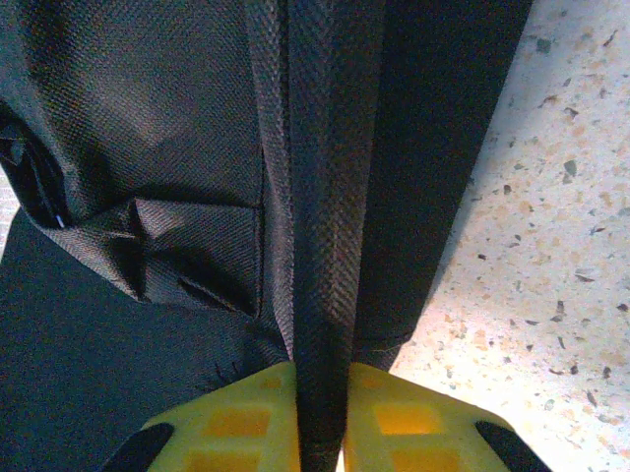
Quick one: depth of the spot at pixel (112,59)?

107 mm

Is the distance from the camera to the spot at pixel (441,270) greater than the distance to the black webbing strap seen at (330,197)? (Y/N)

Y

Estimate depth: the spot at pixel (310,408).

77 mm

